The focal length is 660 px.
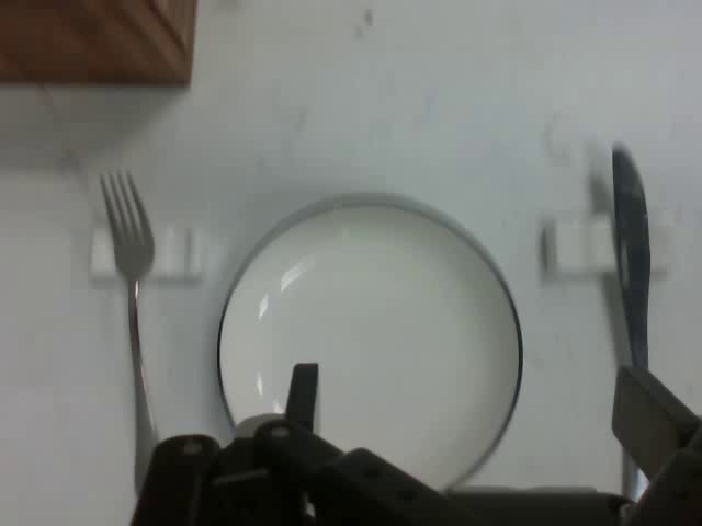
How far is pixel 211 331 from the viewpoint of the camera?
44.2 centimetres

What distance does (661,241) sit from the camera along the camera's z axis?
0.43 meters

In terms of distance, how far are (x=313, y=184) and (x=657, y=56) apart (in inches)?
9.70

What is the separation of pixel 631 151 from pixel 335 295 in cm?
21.6

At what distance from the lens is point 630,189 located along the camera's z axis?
0.43 m

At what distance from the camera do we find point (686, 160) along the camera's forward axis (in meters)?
0.44

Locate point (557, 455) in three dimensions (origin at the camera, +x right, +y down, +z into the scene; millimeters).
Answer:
(127, 120, 414)

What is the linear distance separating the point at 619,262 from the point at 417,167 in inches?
5.65

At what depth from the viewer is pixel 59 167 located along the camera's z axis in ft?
1.54

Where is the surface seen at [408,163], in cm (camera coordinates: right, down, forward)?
(3.9, -6.7, 45.0)

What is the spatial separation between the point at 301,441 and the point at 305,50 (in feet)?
1.28

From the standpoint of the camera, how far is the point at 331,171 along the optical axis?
0.45m

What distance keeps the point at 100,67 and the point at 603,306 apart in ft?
1.20

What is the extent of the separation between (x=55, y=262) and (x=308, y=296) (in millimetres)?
177

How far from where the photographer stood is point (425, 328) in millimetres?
429

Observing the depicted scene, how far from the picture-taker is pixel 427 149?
0.45 meters

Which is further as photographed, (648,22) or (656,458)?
(648,22)

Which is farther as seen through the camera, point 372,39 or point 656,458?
point 372,39

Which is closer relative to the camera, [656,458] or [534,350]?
[656,458]

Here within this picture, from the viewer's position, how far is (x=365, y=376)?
42.8 cm

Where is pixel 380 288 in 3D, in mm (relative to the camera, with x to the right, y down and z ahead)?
(19, 17, 435)
